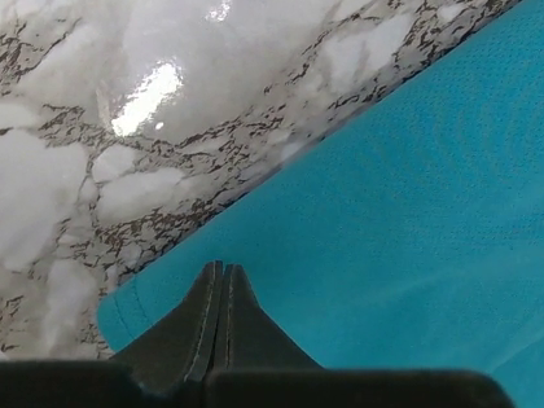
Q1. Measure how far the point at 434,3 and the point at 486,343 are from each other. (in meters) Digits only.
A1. 0.121

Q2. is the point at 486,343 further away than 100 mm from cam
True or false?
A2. True

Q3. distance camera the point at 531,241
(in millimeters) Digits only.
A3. 171

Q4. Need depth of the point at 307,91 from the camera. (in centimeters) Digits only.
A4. 16.1

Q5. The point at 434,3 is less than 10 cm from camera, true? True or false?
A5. False

